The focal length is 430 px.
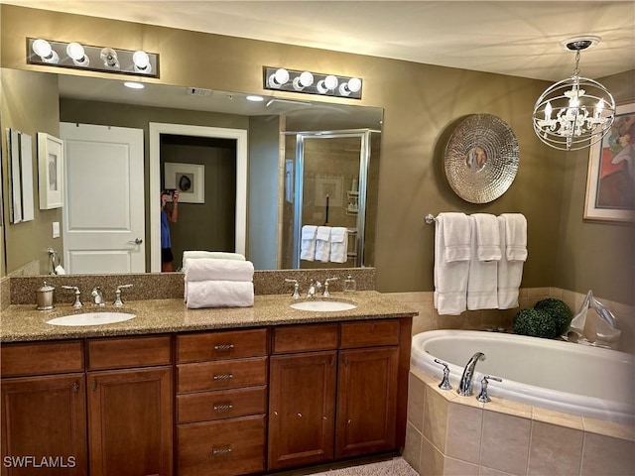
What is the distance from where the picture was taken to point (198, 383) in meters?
2.04

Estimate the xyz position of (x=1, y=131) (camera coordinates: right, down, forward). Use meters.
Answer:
(-1.47, -0.50, 1.99)

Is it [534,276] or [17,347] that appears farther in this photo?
[534,276]

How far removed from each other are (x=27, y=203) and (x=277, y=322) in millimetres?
1385

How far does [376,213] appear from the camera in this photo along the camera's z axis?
2.82m

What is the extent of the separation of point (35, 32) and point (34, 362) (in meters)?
1.59

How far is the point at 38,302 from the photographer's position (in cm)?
213

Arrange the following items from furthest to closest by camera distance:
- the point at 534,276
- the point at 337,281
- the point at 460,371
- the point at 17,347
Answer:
the point at 534,276 > the point at 337,281 > the point at 460,371 > the point at 17,347

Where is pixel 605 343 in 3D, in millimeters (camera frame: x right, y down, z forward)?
(1748, 641, 2594)

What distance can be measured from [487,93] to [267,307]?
2131 mm

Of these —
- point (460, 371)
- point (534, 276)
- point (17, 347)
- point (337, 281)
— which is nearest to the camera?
point (17, 347)

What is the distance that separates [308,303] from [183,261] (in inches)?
30.4

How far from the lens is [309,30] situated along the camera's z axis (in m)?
2.30

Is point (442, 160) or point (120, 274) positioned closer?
point (120, 274)

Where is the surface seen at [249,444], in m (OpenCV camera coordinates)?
(-0.34, 1.05, 2.16)

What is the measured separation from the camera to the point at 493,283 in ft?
9.77

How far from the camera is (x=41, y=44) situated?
2.09 metres

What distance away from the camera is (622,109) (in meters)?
1.41

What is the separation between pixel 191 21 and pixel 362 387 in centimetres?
214

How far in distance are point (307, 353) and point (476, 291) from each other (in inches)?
54.3

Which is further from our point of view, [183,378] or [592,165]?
[592,165]

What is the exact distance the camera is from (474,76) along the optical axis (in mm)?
2947

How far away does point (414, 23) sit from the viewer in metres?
2.14
